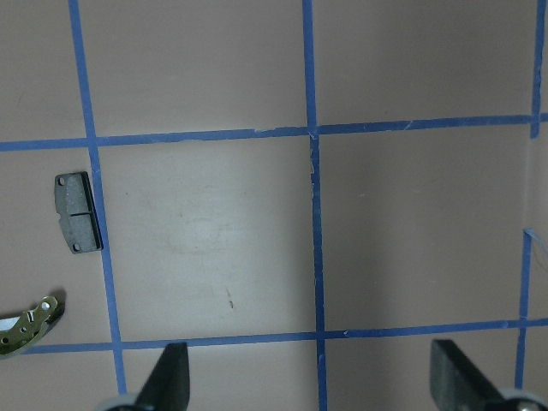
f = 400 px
- how far apart pixel (366, 41) and pixel (318, 361)
(in inches)
- 14.5 inches
- Report the depth value at pixel (69, 206). (in inches)
- 17.0 inches
- What's the range from the camera to pixel (1, 103) in inches?
- 16.6 inches
- From the camera, how far is pixel (318, 361) in inches?
- 18.8 inches
- Checking: how far is pixel (26, 68) from my camera right now in inches?
- 16.4 inches
